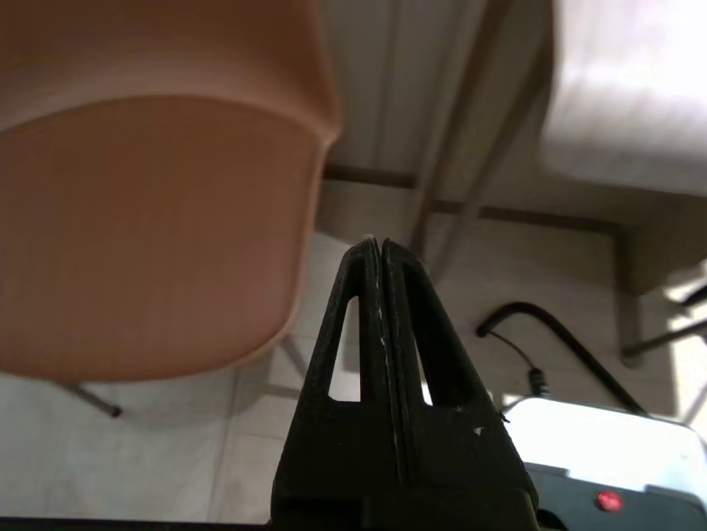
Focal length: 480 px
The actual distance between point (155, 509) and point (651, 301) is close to 1.14 m.
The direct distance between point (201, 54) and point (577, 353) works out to 0.94 m.
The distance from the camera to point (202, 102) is 0.65 m.
